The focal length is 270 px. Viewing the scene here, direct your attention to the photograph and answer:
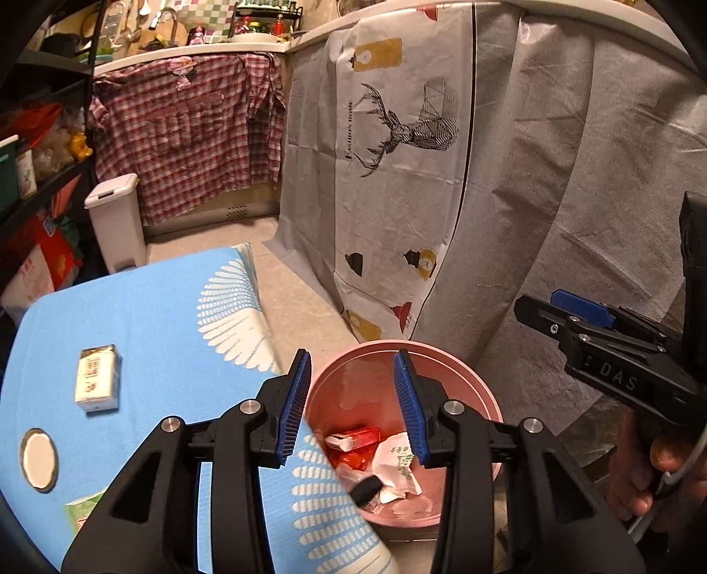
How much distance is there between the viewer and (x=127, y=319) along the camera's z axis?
0.888ft

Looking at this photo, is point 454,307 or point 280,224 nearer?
point 454,307

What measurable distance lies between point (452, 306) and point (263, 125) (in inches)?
40.07

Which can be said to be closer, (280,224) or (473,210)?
(473,210)

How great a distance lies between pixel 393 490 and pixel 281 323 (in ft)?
1.722

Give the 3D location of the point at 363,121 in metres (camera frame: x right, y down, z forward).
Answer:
(0.017, -0.306, 0.436)

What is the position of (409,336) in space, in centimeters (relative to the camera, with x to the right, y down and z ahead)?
(11.0, 9.7, 52.8)

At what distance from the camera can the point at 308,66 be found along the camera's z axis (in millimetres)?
658

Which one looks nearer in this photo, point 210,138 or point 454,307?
point 454,307

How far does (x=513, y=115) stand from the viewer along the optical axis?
0.234 m

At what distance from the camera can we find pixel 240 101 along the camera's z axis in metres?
0.809

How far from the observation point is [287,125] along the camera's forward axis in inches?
35.15

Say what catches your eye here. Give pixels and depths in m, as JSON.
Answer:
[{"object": "pink bin", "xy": [348, 379], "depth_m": 0.368}]

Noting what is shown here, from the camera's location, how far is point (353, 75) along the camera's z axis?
40.0 cm

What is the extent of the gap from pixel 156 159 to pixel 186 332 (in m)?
0.910

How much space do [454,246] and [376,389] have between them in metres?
0.253

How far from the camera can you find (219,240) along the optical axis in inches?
41.39

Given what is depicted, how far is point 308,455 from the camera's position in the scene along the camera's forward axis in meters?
0.199
